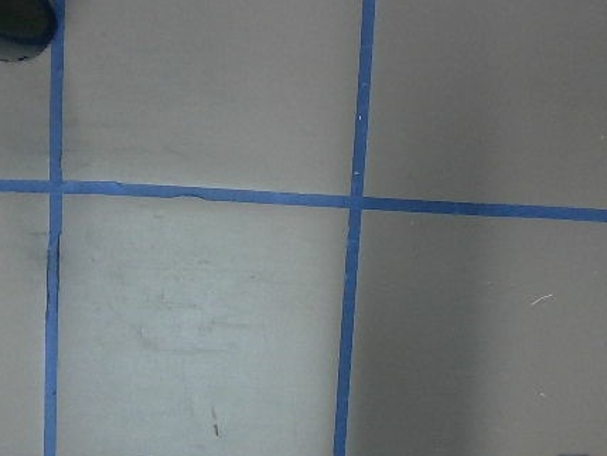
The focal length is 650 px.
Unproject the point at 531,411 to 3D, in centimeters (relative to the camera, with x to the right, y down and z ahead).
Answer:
(18.7, 15.0, 53.5)

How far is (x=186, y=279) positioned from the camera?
1.739ft

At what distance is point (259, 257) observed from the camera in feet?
1.73

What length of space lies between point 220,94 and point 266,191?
0.09 metres

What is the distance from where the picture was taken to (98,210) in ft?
1.73

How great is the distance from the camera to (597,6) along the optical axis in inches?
19.93

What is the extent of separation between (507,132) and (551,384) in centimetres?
20.8

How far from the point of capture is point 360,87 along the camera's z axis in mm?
514

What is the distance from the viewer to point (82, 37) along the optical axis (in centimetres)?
51.5

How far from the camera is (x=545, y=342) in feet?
1.74

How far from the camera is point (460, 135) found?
516mm

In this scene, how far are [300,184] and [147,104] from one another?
13.6cm

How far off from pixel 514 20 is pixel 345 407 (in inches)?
13.18

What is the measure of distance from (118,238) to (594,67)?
15.73 inches

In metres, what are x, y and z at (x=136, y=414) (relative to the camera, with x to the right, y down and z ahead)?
(-0.138, 0.154, 0.540)

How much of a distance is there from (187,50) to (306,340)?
0.819 feet

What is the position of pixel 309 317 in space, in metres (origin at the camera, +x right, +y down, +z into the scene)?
(0.005, 0.073, 0.531)

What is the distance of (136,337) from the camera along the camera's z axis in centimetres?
53.5
